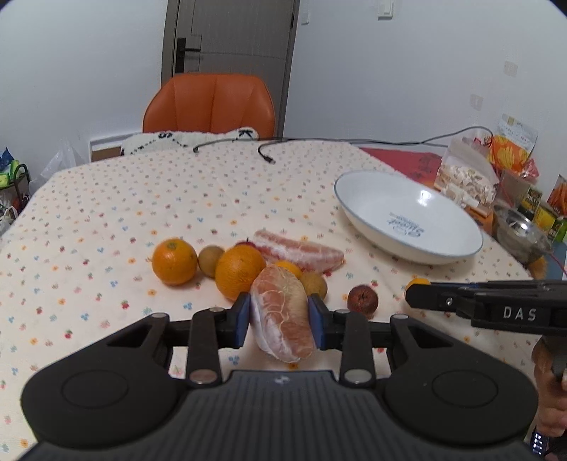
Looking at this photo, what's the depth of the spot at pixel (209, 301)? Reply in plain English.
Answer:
Seen from the camera, the spot at pixel (209, 301) lies at a depth of 19.8 cm.
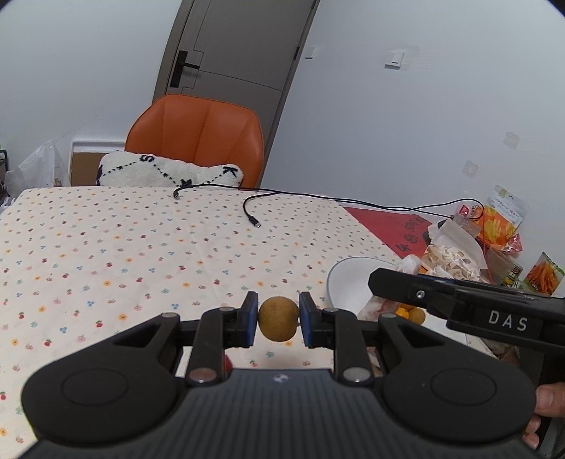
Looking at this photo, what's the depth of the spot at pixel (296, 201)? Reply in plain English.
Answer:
Seen from the camera, the spot at pixel (296, 201) lies at a depth of 58.9 cm.
